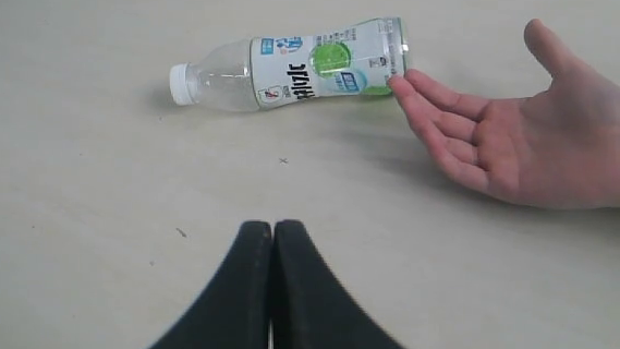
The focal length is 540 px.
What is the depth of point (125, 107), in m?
0.584
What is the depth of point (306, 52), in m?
0.482
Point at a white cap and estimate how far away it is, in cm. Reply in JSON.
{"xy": [181, 83], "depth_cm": 52.1}
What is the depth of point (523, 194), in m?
0.345
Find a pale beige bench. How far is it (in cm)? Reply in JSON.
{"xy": [65, 231], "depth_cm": 46.3}
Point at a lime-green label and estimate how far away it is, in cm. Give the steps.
Pixel: (299, 69)
Edge pixels: (252, 70), (404, 54)
Span in the image = sqrt((404 - 252)**2 + (70 - 54)**2) = 153 px
True span ~ 13.4 cm
Depth = focal length * true span / span in the image = 540 * 13.4 / 153 = 47.3 cm
